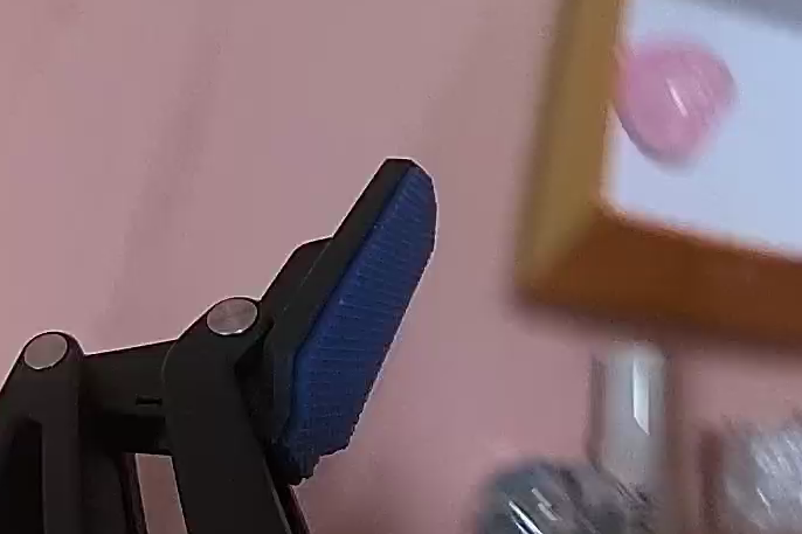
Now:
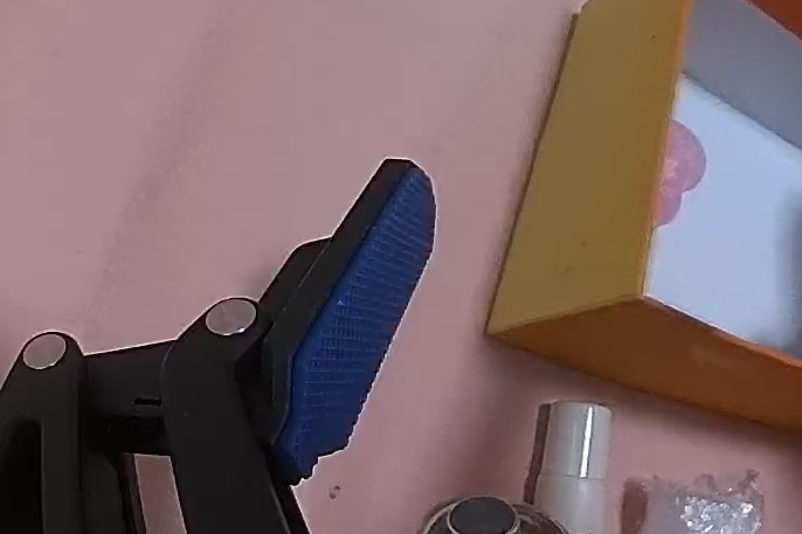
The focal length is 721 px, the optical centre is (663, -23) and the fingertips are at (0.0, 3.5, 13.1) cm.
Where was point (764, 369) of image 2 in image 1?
out of view
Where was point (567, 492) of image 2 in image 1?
[627, 447]
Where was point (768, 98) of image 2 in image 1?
out of view
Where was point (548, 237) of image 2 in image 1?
[566, 191]
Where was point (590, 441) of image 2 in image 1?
[643, 392]
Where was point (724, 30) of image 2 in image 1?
out of view
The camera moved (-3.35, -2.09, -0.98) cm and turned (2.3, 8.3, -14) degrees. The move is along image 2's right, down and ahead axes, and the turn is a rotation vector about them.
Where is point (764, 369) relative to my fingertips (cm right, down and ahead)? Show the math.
In image 1: out of view, so can't triangulate
Depth ≈ 16.1 cm
Right of the camera ≈ 2.5 cm
Down from the camera ≈ 9.9 cm
From the fingertips = (right, down, depth) - fingertips = (2.5, 9.9, 16.1) - (0.0, 3.5, 13.1) = (2.5, 6.4, 3.0) cm
If I closed now, would that point be between the fingertips? no
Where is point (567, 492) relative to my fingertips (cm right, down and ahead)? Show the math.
In image 1: (627, 447)
Lens distortion: significant, but it mostly cancels in the depth
Corrected for the turn = (627, 447) rotated by (-2.3, -8.3, 14) degrees = (395, 467)
Shift in x = 395 - 567 = -172 px
Pixels from centre = 395 - 663 = -268 px
Depth = (focal length × move right - pixels from centre × move ahead) / shift = (721 × (-3.35) - (-268) × (-0.98)) / (-172) = (-2415.35 - 262.64) / (-172) = -2677.99 / (-172) = 15.6 cm
Right of the camera ≈ -2.6 cm
Down from the camera ≈ 13.8 cm
From the fingertips = (right, down, depth) - fingertips = (-2.6, 13.8, 15.6) - (0.0, 3.5, 13.1) = (-2.6, 10.3, 2.5) cm
If I closed now, would that point be between the fingertips? no
